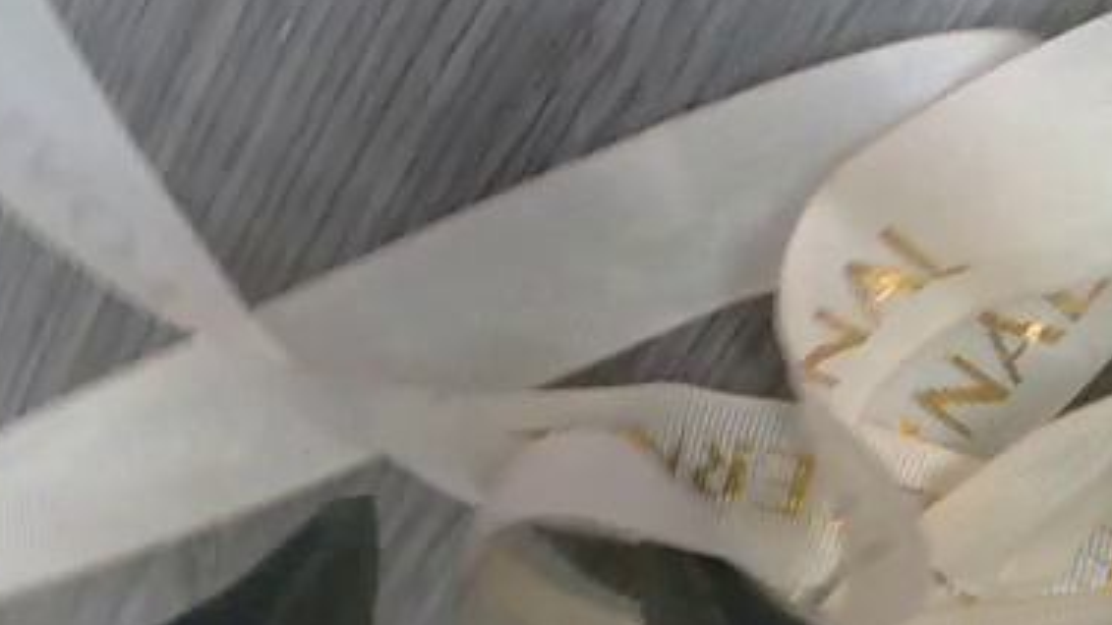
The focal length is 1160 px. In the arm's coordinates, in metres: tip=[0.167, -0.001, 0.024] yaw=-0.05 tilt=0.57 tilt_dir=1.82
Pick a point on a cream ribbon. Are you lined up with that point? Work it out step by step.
Cream ribbon: pixel (965, 207)
Going straight down, the gripper lands at: (511, 530)
Offset right in the picture ≈ 0.052 m
Offset up in the picture ≈ 0.046 m
Picture right, in the arm's axes = (cos(yaw), sin(yaw)) = (cos(-0.05), sin(-0.05)) = (0.999, -0.050)
Picture up, in the arm's axes = (-sin(yaw), cos(yaw)) = (0.050, 0.999)
Move = offset right × picture right + offset up × picture up = 0.052 × (0.999, -0.050) + 0.046 × (0.050, 0.999) = (0.054, 0.043) m
Target = tip + move = (0.167, -0.001) + (0.054, 0.043) = (0.221, 0.042) m
Length of the move = √(0.054² + 0.043²) = 0.069 m
Lined up (within 0.02 m)? 0.069 ≥ 0.02, so no
